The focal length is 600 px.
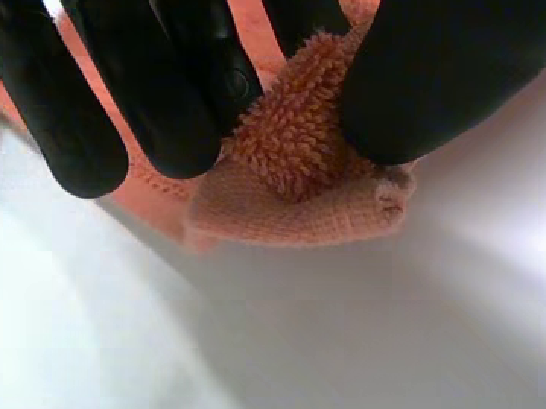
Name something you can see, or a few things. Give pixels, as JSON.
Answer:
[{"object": "orange towel", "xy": [301, 155]}]

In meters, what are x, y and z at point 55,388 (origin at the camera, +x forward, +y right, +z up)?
(0.234, -0.086, -0.073)

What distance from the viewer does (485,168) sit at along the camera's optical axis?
0.20 meters

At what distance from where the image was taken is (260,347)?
201mm

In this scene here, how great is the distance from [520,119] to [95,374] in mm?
180

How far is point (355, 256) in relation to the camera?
0.665 ft

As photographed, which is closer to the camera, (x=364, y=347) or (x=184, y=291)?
(x=364, y=347)

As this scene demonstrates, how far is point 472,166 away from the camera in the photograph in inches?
7.86

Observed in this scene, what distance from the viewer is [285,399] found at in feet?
0.62

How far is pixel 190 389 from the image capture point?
0.674ft

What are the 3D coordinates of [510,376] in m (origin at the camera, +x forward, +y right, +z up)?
(0.166, 0.064, -0.046)

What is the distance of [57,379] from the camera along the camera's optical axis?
236 mm

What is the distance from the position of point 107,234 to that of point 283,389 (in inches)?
4.58

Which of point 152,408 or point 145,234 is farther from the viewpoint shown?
point 145,234

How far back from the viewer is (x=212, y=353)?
0.685ft
